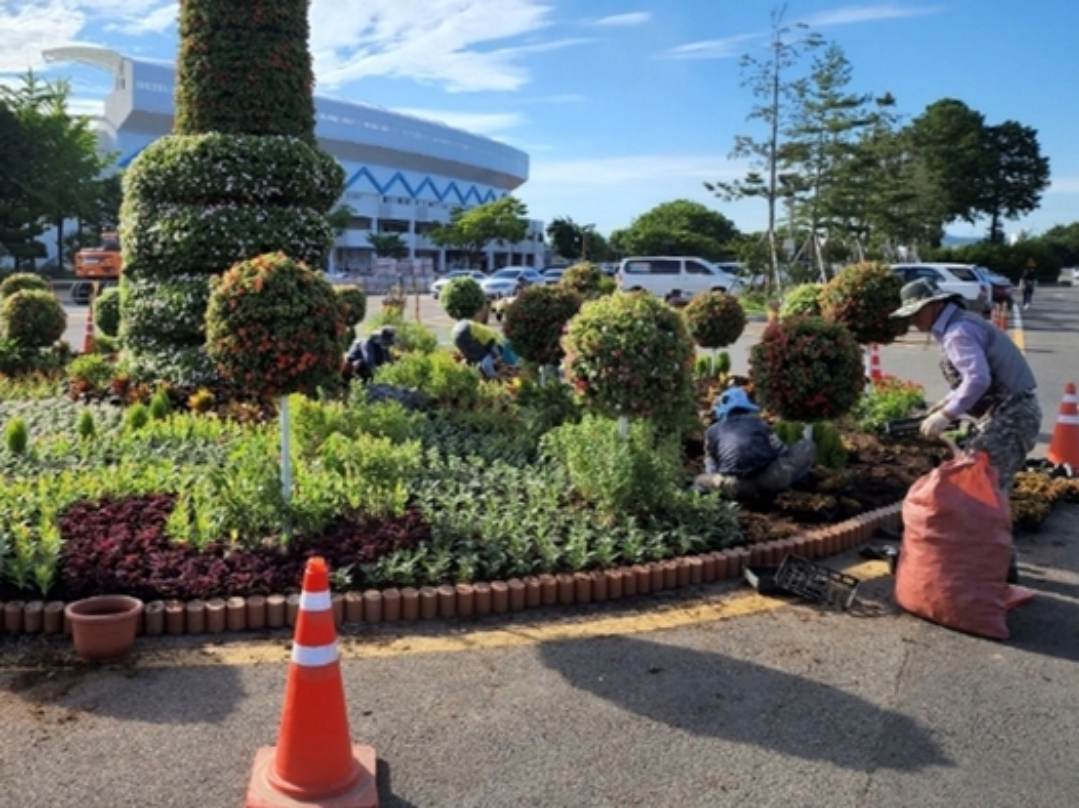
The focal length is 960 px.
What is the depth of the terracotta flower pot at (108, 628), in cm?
406.2
